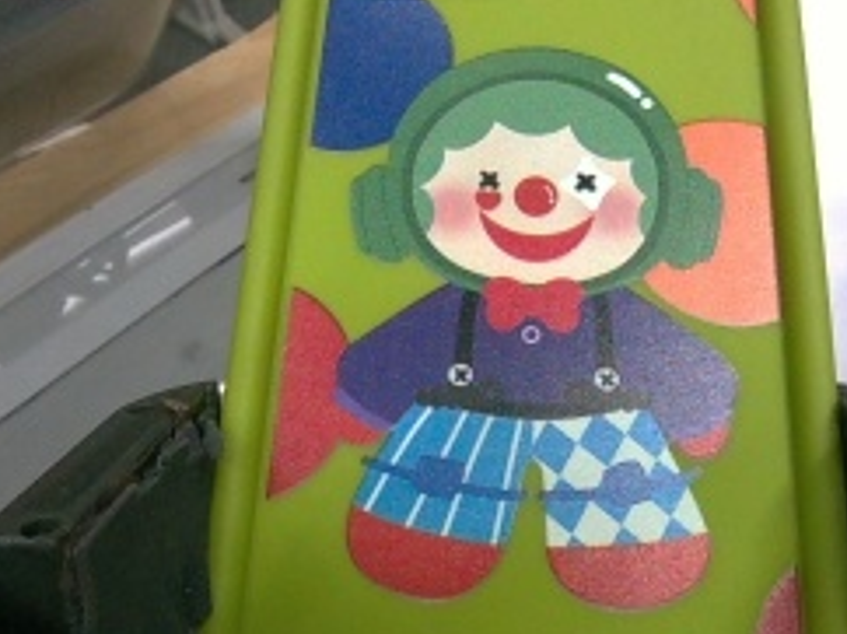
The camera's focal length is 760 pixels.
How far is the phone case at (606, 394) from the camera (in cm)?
8.5
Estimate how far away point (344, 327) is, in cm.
9.0
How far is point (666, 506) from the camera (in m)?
0.08
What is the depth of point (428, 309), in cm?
9.0
